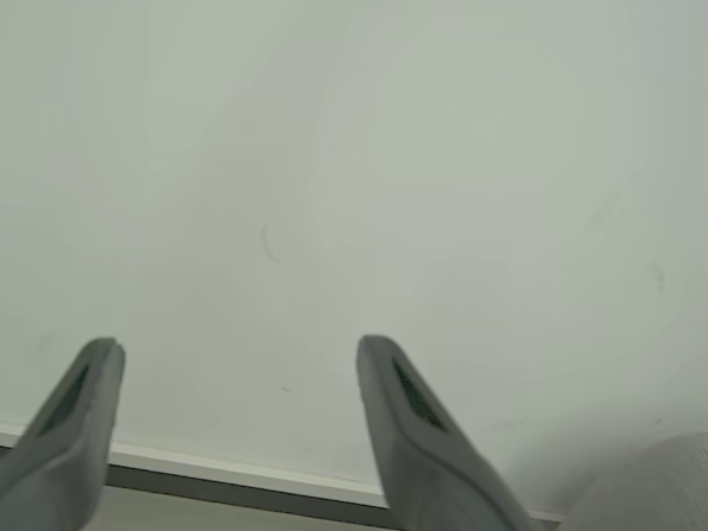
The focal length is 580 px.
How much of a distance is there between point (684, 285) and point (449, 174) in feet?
1.037

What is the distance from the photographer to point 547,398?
75.7cm

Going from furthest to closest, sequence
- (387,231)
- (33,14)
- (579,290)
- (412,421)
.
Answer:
(579,290) > (387,231) > (33,14) > (412,421)

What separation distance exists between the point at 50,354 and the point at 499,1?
55.0 cm

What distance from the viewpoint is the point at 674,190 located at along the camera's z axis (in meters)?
0.659

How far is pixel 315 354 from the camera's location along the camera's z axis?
65.6 centimetres

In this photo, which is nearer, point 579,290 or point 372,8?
point 372,8

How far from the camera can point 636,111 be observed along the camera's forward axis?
0.610 metres

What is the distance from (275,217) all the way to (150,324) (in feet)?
0.582

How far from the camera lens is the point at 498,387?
0.734 metres

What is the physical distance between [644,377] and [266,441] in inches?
18.23

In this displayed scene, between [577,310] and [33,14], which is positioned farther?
[577,310]

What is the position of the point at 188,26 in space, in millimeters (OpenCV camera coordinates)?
(-137, -200, 479)

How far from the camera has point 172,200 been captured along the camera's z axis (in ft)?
1.772

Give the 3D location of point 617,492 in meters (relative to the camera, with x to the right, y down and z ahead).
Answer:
(0.277, 0.244, 0.667)

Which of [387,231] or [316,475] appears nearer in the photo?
[387,231]

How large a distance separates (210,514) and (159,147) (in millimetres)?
472

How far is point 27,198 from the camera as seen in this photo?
0.504 metres

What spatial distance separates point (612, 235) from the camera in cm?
66.8

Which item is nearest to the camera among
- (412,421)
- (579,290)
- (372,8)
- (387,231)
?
(412,421)

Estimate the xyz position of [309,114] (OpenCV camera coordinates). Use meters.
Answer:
(-0.041, -0.136, 0.537)

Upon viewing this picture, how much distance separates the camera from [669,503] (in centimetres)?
60.9

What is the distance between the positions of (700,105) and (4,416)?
791mm
